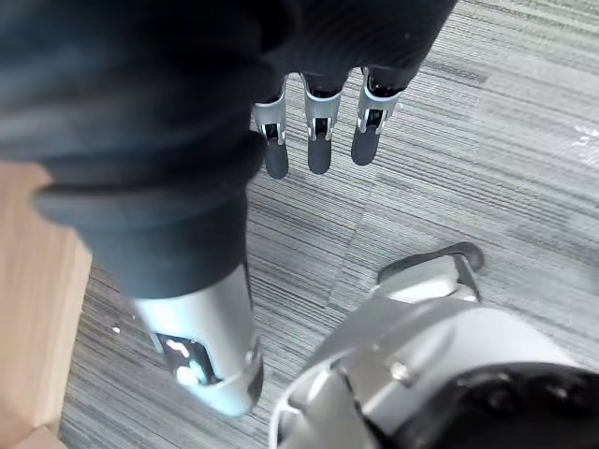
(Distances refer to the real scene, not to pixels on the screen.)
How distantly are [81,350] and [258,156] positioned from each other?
0.98m

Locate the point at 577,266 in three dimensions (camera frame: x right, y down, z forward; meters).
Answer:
(0.474, 0.052, 0.460)

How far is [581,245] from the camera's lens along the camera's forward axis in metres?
0.46

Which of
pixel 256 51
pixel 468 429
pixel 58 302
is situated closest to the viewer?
pixel 256 51

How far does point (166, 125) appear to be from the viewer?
4.4 cm

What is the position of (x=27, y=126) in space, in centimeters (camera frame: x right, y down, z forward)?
(-3.8, -1.6, 4.1)

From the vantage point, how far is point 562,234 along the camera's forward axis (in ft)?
1.52

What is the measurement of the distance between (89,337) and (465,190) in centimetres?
96.7

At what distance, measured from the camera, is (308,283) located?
0.59m

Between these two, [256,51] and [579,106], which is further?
[579,106]

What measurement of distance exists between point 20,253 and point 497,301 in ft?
3.33

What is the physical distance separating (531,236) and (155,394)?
0.89 meters

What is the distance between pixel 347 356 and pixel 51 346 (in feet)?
2.93

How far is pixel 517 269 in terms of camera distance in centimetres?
48.5

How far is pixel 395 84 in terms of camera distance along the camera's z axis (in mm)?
127

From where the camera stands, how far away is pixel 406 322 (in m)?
0.16

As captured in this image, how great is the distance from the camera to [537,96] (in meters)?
0.46

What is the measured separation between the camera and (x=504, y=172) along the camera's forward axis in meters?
0.48

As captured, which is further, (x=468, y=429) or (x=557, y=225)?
(x=557, y=225)

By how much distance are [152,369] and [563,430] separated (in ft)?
2.71

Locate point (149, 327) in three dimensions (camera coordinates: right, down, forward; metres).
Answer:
(-0.034, 0.023, 0.069)

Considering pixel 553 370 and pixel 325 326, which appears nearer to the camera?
pixel 553 370

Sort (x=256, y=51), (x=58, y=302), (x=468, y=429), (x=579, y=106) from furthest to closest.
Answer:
1. (x=58, y=302)
2. (x=579, y=106)
3. (x=468, y=429)
4. (x=256, y=51)
